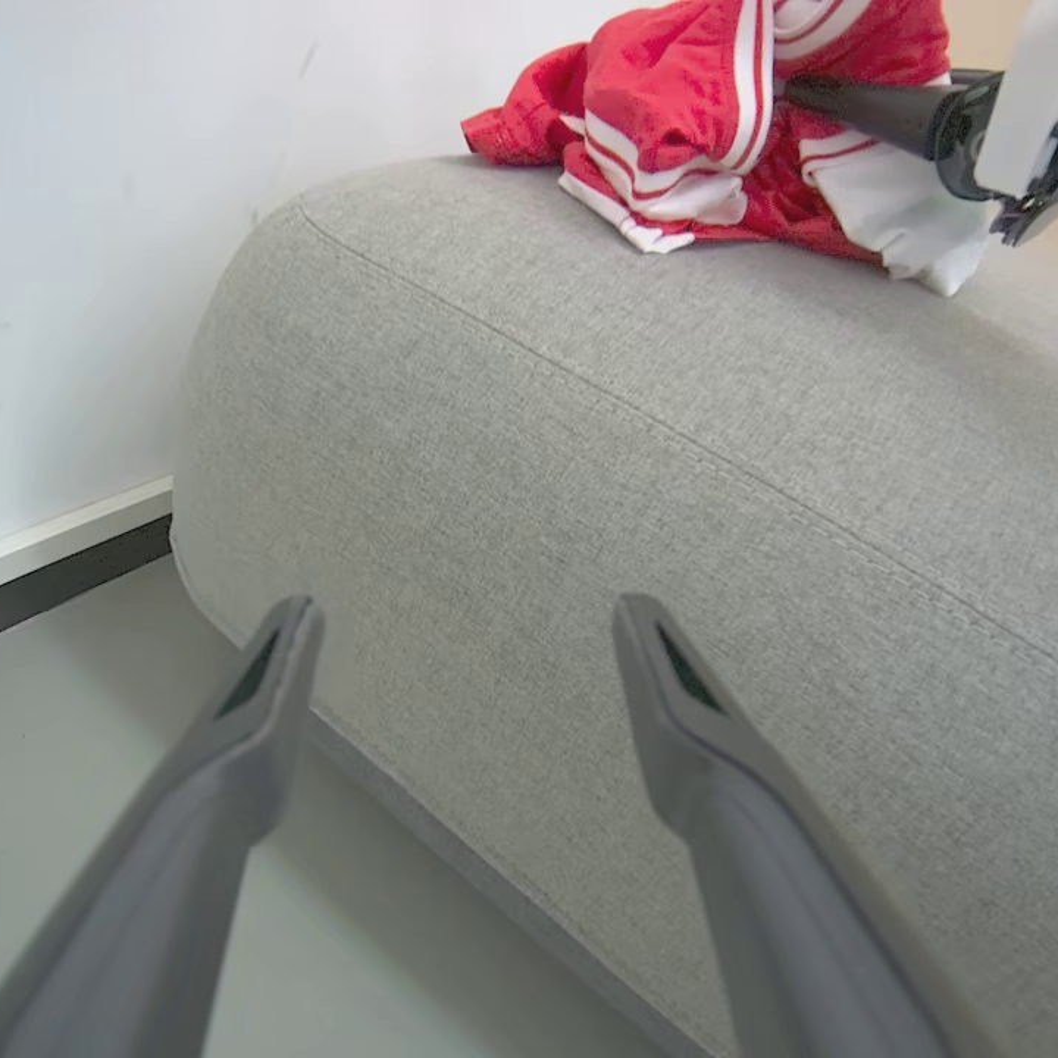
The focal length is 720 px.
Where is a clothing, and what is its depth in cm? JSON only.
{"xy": [700, 159], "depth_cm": 29.2}
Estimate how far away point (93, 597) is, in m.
0.536
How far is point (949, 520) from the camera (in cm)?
22.7
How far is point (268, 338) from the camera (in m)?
0.314
